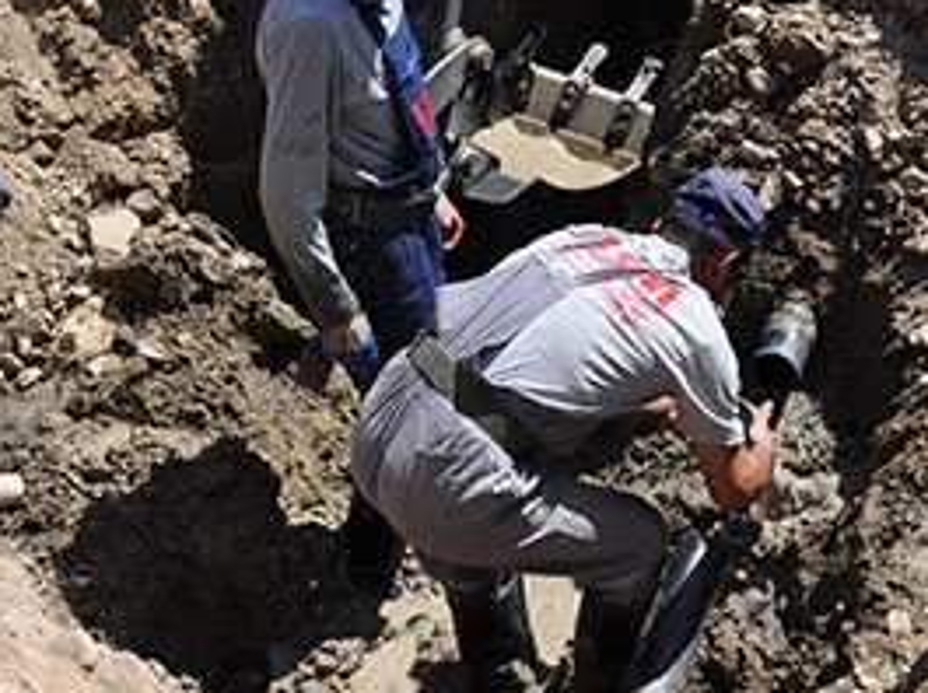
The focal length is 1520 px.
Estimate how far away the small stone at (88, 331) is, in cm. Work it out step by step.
Edges: (68, 346), (115, 323)
Physical size ~ 15.3 cm
Size in the image = sqrt((115 - 68)**2 + (346 - 323)**2) = 52 px
Depth = focal length * physical size / size in the image = 1520 * 15.3 / 52 = 447.2 cm
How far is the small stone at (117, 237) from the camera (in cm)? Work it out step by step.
Edges: (114, 207), (114, 266)
Physical size ~ 17.4 cm
Size in the image = 266 - 207 = 59 px
Depth = focal length * physical size / size in the image = 1520 * 17.4 / 59 = 448.3 cm
